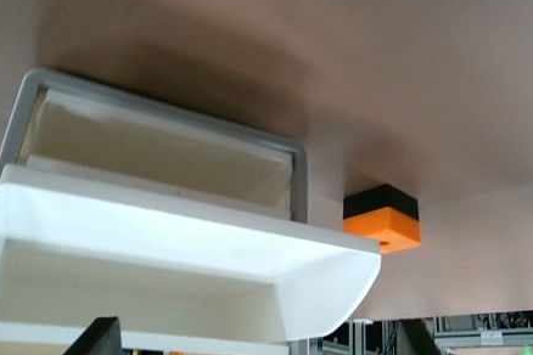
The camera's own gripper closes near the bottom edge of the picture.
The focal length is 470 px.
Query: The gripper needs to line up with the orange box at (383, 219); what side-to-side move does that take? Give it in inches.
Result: right 5.0
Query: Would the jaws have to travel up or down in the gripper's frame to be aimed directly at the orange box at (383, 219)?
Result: down
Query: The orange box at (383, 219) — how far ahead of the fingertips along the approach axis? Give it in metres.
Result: 0.422
